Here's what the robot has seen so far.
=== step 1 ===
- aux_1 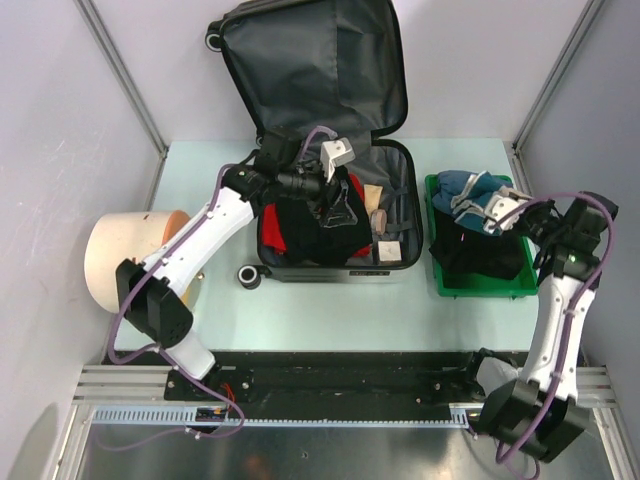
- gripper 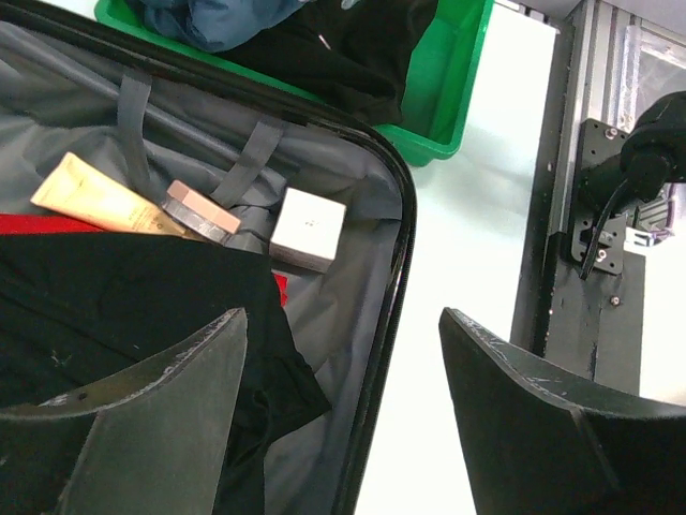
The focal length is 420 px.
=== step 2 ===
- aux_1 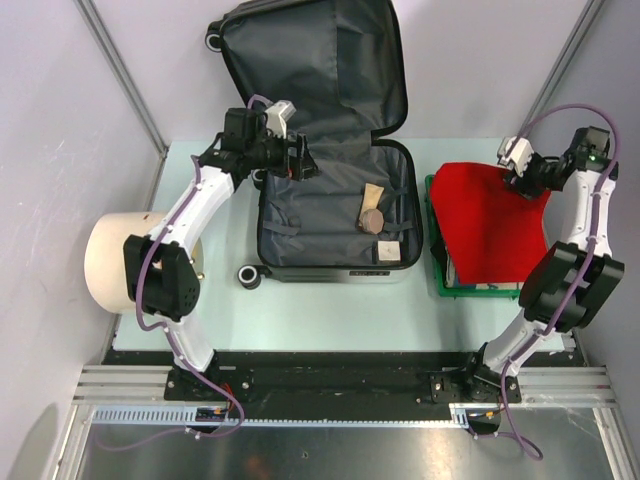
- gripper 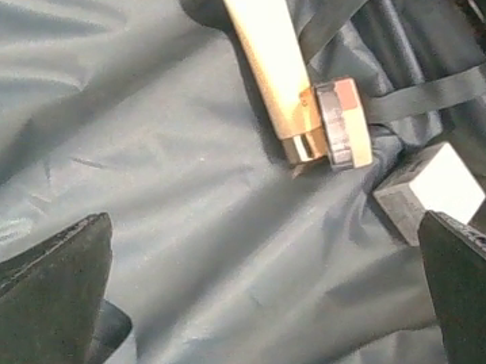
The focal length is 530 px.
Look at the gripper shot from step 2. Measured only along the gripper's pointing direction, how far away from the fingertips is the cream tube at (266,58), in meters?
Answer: 0.211m
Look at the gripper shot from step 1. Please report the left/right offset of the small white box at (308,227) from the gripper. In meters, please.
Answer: left by 0.031m
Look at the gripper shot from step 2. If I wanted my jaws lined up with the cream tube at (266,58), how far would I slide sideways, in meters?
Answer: left by 0.003m
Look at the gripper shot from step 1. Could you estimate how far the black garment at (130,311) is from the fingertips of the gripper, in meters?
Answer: 0.236m
